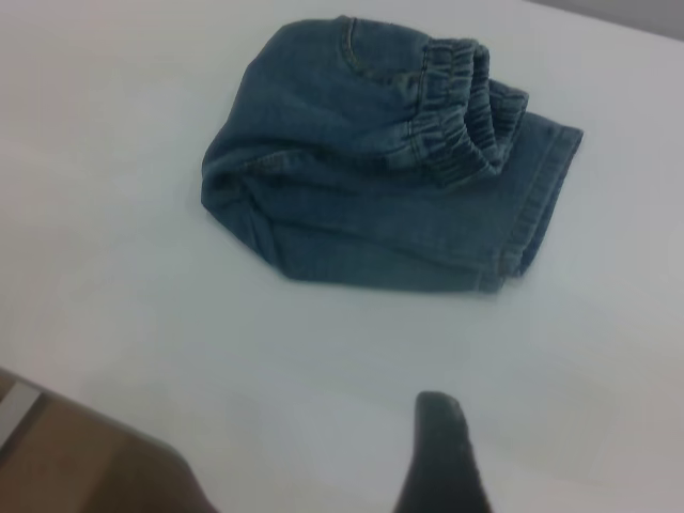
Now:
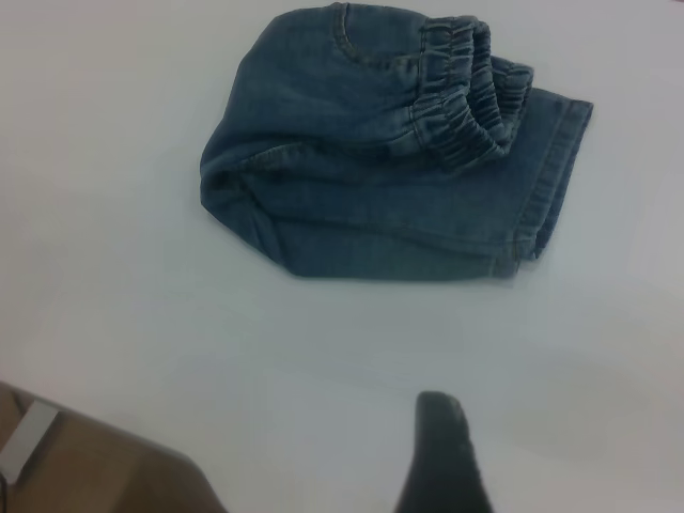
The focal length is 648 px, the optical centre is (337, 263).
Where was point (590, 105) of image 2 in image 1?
[580, 132]
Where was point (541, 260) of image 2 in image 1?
[526, 277]
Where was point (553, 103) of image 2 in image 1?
[545, 128]
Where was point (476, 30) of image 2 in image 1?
[476, 53]
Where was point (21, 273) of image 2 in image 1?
[21, 259]
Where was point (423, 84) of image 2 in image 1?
[423, 102]
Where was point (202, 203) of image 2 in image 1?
[202, 202]
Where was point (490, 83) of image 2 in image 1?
[486, 105]
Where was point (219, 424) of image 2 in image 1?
[208, 418]
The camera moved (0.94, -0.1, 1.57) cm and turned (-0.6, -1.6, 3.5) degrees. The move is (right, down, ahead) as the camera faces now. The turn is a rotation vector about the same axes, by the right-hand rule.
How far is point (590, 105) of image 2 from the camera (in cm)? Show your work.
In image 1: (580, 132)
Lens distortion: small
Without the rotation = (580, 132) rotated by (0.6, 1.6, -3.5) degrees = (593, 108)
Shift in x = 593 - 590 = 3 px, too small to triangulate
Estimated depth ≈ 57.5 cm
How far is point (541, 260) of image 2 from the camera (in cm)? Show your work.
In image 1: (526, 277)
Lens distortion: small
Without the rotation = (526, 277) rotated by (0.6, 1.6, -3.5) degrees = (546, 258)
Shift in x = 546 - 541 = 5 px, too small to triangulate
Estimated depth ≈ 49.8 cm
